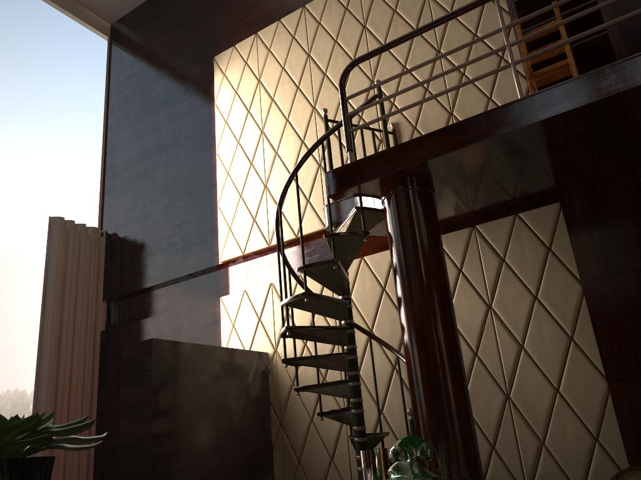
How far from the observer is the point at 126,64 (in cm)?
703

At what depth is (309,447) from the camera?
13.8ft

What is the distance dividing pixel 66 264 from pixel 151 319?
1.16 meters

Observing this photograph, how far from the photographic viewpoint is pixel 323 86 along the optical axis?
505cm

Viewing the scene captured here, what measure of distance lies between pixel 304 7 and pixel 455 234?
9.57ft

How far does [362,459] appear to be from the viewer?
187 cm

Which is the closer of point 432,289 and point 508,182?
point 432,289

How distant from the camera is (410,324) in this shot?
9.84 ft

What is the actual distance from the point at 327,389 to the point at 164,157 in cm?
361

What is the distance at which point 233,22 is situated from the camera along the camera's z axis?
238 inches

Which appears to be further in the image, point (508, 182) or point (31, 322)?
point (31, 322)

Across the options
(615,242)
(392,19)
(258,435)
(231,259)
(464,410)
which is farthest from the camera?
(231,259)

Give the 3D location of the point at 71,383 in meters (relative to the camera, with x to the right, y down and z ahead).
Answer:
(-2.50, 1.44, 5.56)

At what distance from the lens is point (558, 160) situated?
10.5 feet

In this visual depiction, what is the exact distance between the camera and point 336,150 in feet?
15.7

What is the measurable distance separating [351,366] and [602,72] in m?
2.17

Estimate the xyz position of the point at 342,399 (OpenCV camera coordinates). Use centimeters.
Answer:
(16, 120, 417)

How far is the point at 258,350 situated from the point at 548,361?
7.61 feet

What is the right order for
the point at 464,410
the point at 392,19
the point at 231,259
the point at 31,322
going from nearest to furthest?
the point at 464,410, the point at 392,19, the point at 231,259, the point at 31,322

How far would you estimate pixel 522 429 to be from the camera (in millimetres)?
3431

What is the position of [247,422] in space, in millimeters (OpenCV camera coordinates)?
(-556, 1395, 4229)

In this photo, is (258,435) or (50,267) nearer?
(258,435)

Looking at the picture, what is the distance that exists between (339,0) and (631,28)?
2767mm
